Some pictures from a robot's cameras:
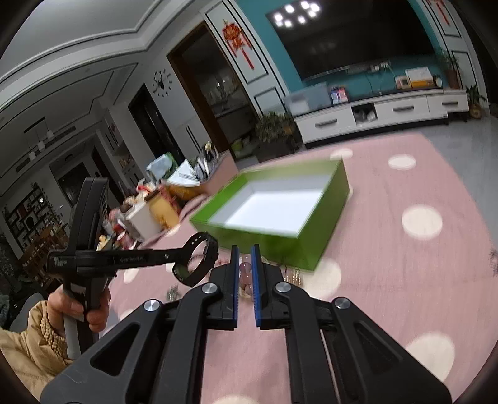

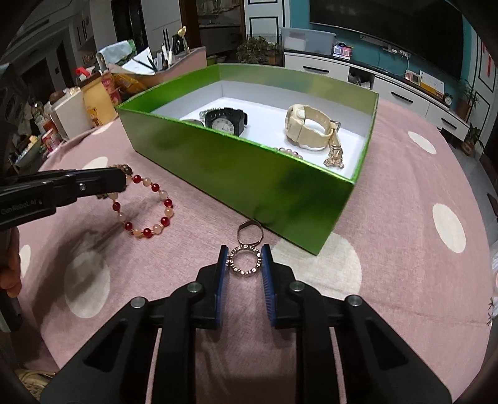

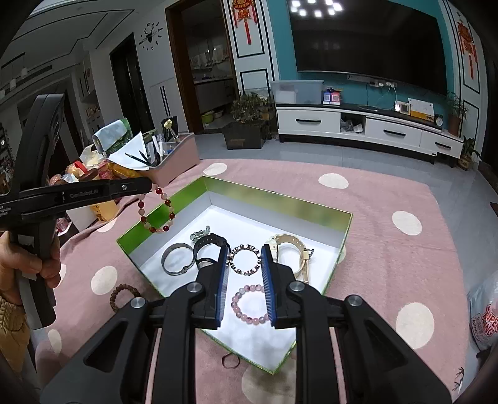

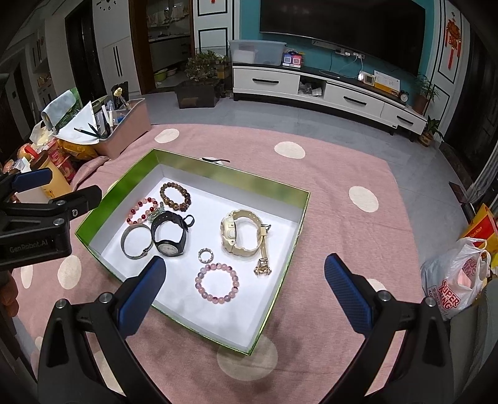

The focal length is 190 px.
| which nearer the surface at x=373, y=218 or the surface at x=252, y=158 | The surface at x=373, y=218. |
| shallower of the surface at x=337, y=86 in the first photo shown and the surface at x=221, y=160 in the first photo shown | The surface at x=221, y=160 in the first photo shown. |
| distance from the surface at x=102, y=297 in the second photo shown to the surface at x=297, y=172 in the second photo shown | 6.9in. |
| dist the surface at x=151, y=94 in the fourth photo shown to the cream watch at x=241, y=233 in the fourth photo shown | 106.1in. |
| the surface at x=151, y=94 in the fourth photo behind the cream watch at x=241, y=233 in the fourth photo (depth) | 71.0in. |
